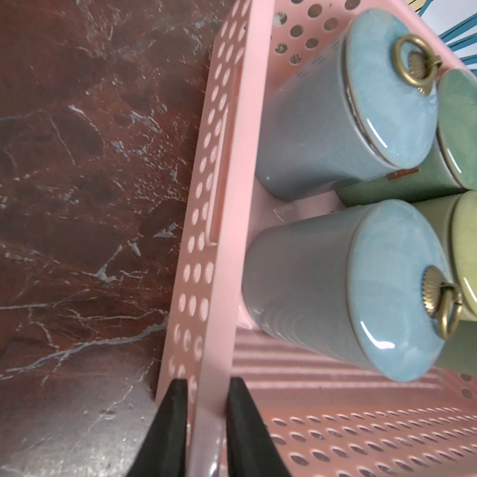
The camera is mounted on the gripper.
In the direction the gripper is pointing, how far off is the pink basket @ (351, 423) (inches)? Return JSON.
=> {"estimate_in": 1.6}
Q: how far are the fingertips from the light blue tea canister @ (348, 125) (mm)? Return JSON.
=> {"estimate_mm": 124}
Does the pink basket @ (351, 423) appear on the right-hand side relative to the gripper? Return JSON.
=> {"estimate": true}
